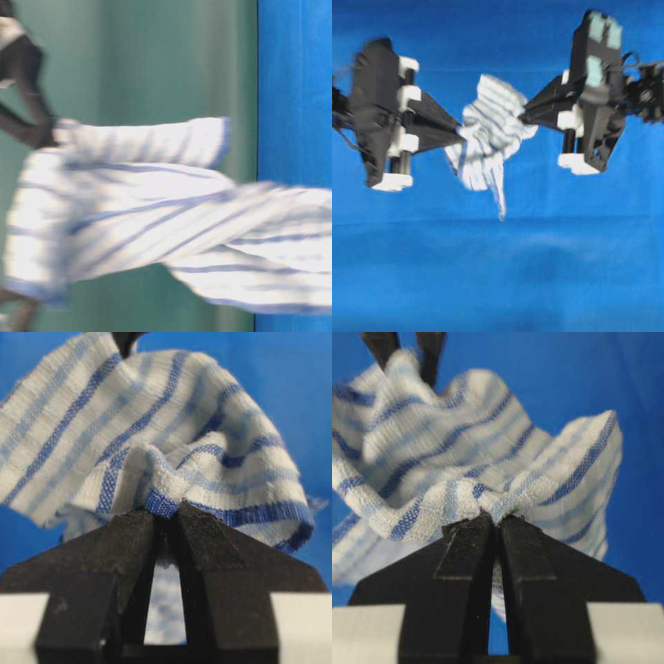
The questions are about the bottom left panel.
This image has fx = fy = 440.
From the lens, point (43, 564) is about 9.7 cm away.
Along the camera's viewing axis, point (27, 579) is 9.2 cm out.
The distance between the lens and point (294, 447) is 45.7 cm.
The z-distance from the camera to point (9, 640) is 8.7 cm.
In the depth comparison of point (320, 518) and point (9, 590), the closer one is point (9, 590).
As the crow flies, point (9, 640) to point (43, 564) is 1.7 cm.
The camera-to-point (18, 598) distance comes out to 9.0 cm.
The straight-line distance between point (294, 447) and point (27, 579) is 40.6 cm.
